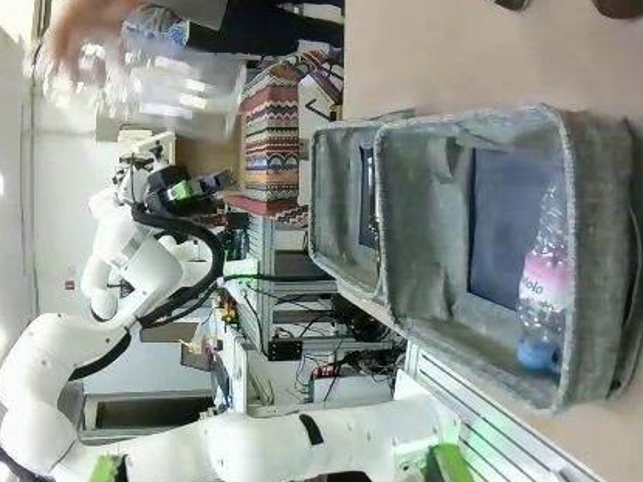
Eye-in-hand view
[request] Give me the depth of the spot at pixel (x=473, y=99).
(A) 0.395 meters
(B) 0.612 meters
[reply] (B) 0.612 meters
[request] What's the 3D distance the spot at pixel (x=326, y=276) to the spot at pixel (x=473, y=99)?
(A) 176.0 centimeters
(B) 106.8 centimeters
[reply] (A) 176.0 centimeters
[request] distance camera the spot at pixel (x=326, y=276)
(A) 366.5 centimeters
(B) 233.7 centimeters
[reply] (B) 233.7 centimeters
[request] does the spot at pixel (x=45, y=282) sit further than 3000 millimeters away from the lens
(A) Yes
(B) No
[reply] (A) Yes
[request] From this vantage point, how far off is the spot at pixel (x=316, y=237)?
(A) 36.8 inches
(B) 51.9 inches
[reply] (A) 36.8 inches
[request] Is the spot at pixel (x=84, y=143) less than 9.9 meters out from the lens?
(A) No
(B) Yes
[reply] (B) Yes
